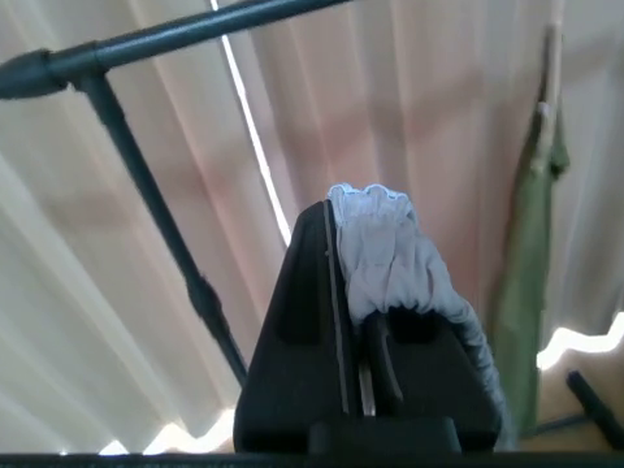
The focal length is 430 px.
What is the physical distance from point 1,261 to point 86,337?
25.1cm

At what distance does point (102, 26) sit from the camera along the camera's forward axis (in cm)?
57.6

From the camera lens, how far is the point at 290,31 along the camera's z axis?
0.646m

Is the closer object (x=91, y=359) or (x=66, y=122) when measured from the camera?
(x=66, y=122)

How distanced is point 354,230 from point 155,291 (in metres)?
0.857

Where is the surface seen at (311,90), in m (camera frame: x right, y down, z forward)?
(-0.001, -0.239, 0.703)

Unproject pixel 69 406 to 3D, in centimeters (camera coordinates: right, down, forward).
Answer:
(-61.1, 43.5, 105.3)

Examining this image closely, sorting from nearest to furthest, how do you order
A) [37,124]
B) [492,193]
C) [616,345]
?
[37,124], [492,193], [616,345]

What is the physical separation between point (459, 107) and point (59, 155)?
68.6 centimetres

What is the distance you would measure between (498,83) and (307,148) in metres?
0.349

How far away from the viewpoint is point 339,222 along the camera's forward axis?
0.418 feet

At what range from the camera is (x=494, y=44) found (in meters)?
0.694

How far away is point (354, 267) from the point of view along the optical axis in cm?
11.1

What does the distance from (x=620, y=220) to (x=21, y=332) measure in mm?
1338

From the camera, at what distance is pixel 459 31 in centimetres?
67.4

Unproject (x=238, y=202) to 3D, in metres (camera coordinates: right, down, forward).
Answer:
(-0.139, -0.061, 0.804)

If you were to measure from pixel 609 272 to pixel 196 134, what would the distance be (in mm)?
1031

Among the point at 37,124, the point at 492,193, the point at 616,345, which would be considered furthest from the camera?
the point at 616,345

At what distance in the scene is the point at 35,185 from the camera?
71.2 cm

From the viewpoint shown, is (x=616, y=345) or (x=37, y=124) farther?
(x=616, y=345)

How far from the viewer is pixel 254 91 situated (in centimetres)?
68.9

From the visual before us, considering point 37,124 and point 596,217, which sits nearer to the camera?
point 37,124

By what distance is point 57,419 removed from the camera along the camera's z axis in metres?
1.073
